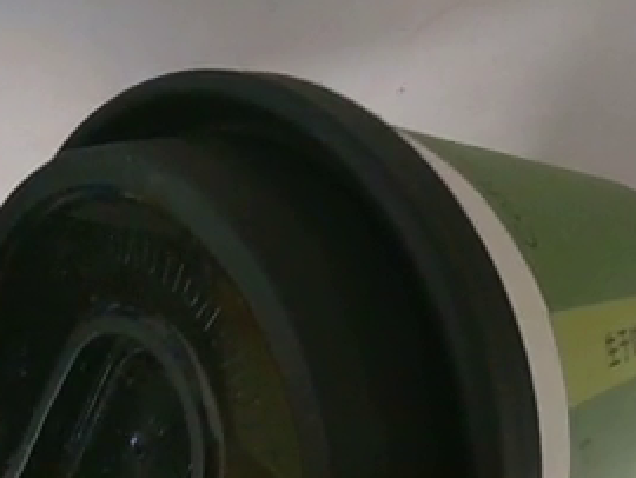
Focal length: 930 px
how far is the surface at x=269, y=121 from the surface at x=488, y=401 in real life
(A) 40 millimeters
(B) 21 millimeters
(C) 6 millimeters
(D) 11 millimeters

A

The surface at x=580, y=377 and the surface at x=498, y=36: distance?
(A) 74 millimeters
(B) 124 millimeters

B

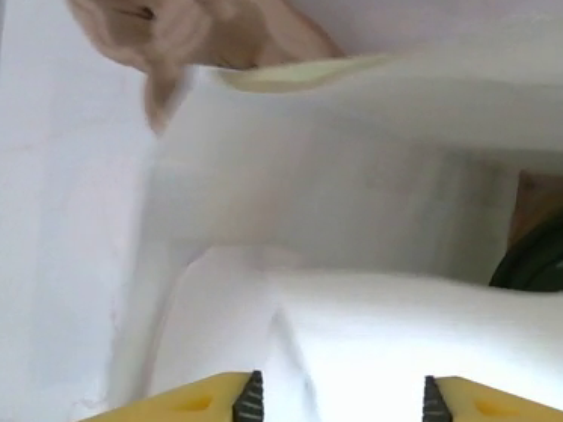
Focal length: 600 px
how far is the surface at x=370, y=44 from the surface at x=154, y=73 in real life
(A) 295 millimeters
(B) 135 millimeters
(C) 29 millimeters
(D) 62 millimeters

B

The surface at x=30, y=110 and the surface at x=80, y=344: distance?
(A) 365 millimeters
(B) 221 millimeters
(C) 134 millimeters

B

